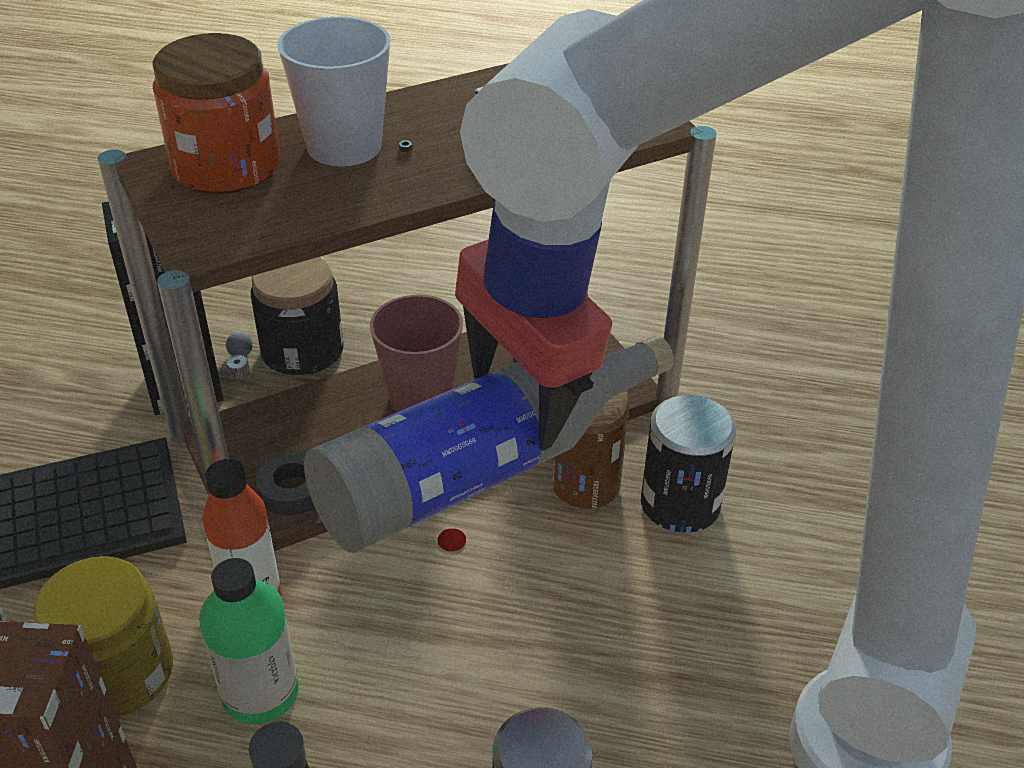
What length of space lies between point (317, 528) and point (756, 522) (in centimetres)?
40.0

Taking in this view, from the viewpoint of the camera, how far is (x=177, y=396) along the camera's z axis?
1106 mm

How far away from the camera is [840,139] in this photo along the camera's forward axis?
1.578m

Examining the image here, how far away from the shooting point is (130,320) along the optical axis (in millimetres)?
1088

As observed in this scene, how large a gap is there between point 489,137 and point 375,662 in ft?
1.594

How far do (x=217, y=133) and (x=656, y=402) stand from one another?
0.522m

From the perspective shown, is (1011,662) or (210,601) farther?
(1011,662)

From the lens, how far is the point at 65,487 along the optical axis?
1076 mm

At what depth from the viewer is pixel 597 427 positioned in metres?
1.014

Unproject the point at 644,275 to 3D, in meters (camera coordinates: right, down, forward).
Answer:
(0.153, -0.125, 1.351)

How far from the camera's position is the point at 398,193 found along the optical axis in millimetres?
904

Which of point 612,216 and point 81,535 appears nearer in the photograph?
point 81,535

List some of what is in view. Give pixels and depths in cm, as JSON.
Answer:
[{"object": "gear", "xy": [238, 367], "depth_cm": 120.1}, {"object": "cup", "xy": [338, 92], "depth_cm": 87.7}]

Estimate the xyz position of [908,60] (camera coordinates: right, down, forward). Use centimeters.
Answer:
(59.1, -48.2, 174.8)

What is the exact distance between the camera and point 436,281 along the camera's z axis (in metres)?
1.338

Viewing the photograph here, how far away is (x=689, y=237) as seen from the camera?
3.396 ft

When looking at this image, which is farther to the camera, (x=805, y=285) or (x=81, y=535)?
(x=805, y=285)

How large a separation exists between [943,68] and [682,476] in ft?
1.749
